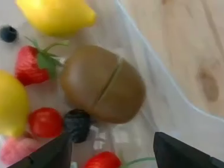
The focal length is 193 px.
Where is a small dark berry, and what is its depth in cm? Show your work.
Position in the image: (78, 125)
Edges: (64, 126), (90, 126)
Apparent size = 90 - 64 = 26 px
Actual size ≈ 2.0 cm
Distance = focal length * actual size / apparent size = 193 * 2.0 / 26 = 14.8 cm
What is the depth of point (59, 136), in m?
0.097
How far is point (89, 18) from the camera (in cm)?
15.6
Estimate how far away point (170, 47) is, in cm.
19.0
